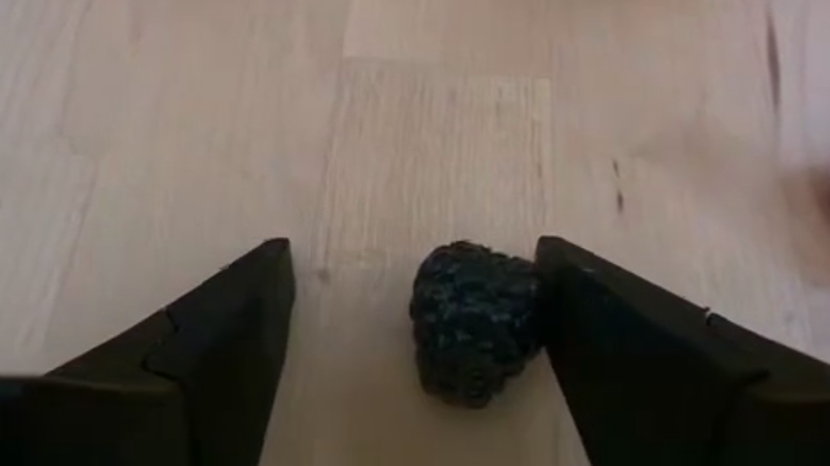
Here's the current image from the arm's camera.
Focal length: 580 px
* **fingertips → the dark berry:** 3 cm
